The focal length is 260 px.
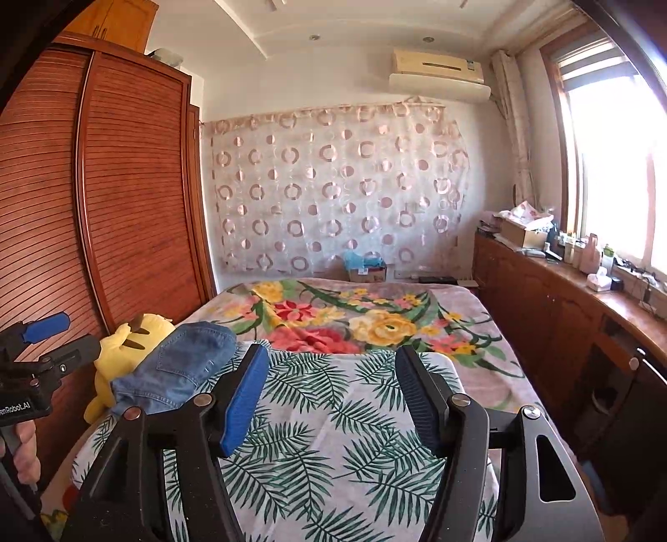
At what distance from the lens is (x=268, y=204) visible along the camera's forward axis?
205.8cm

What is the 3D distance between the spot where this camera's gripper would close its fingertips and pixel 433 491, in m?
0.307

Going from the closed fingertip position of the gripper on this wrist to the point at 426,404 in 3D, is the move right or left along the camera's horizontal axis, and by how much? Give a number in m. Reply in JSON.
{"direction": "right", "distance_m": 0.031}

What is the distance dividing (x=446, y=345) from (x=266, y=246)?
1.702 m

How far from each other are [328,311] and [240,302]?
46.4 cm

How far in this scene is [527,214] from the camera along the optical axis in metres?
1.422

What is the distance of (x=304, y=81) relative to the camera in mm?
1667

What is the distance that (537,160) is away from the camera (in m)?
1.321

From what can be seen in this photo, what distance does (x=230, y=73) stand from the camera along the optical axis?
1653mm

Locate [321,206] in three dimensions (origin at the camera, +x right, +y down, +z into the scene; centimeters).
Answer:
(-7.8, -62.1, 203.4)

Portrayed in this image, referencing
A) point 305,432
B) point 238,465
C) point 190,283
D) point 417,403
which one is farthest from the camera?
point 190,283

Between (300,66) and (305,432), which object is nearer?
(305,432)

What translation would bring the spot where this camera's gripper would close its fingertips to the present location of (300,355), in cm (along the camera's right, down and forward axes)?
(-6.8, 12.4, 43.6)

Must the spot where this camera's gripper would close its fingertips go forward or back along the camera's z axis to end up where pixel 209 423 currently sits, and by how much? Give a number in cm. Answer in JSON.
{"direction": "back", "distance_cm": 4.7}

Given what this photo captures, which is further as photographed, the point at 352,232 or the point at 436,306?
the point at 352,232

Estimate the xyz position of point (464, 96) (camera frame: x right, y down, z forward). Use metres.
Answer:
(1.086, -1.522, 1.478)

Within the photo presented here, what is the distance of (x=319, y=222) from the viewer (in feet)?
6.831

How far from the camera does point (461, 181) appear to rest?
5.947ft

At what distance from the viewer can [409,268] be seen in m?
2.100

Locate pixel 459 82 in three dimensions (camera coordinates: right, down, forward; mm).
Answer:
(975, -1523, 1328)

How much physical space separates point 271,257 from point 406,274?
1.170 m

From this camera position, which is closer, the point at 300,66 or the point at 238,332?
the point at 238,332

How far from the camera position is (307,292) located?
146.2cm

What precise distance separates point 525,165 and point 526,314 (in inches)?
44.90

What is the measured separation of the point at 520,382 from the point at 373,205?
5.466 ft

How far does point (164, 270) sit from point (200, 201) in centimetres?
127.8

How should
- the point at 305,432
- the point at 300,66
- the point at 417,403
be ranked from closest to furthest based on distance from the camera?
1. the point at 417,403
2. the point at 305,432
3. the point at 300,66
